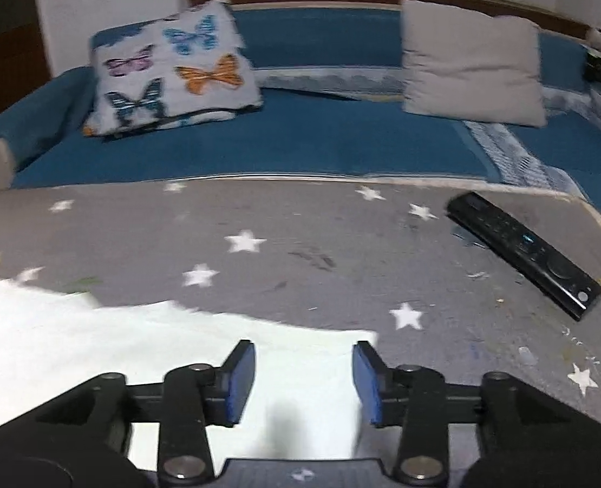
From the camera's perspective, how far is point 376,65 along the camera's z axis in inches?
60.88

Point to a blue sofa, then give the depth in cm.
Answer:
(303, 138), 126.0 cm

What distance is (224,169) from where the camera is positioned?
3.652 feet

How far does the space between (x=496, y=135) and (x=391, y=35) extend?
0.600m

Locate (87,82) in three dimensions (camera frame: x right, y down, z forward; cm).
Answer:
(-96.6, -73.9, 154.3)

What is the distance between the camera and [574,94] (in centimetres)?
141.8

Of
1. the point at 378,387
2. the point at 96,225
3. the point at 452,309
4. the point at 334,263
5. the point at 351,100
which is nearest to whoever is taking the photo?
the point at 378,387

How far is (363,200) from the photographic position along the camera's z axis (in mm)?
380

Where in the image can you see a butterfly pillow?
(173, 73)

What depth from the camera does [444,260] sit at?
0.313m

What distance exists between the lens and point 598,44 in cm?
132.0

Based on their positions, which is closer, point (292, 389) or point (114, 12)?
point (292, 389)

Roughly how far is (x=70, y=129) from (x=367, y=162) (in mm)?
1247

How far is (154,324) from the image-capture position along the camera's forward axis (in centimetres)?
25.8

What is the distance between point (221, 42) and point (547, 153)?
1.249m

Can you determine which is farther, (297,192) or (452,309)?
(297,192)

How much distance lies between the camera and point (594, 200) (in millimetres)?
918

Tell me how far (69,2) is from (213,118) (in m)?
1.153

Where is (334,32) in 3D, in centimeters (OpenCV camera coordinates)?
(13.7, -86.9, 148.6)

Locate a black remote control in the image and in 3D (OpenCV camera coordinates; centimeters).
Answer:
(525,254), at (18.3, 0.8, 29.1)
